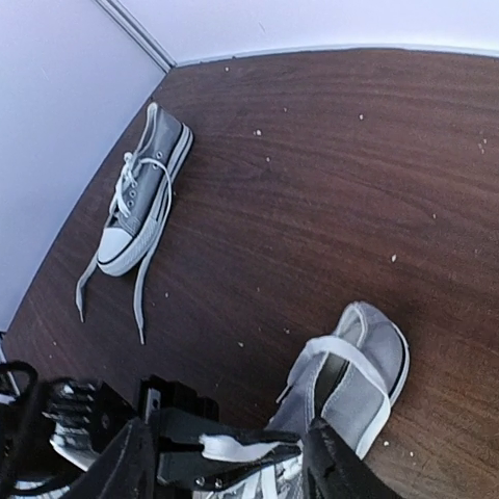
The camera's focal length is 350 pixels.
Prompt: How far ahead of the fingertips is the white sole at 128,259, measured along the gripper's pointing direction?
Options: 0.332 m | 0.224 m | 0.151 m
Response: 0.332 m

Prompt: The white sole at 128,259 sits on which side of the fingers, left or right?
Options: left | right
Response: left

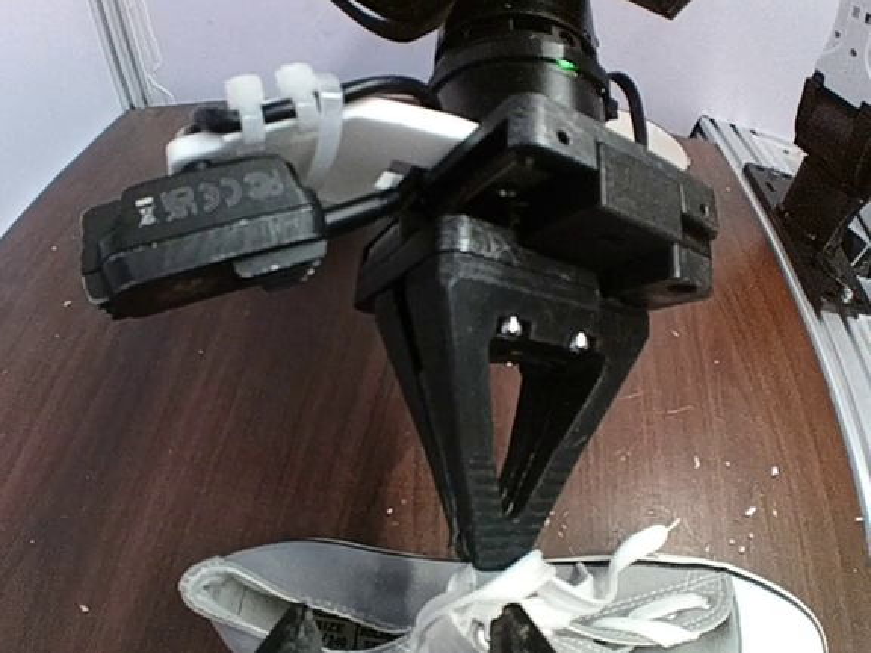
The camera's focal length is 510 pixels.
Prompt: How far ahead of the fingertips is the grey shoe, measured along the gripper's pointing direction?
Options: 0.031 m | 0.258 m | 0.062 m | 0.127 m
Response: 0.031 m

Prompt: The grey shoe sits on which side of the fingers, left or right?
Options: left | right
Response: right

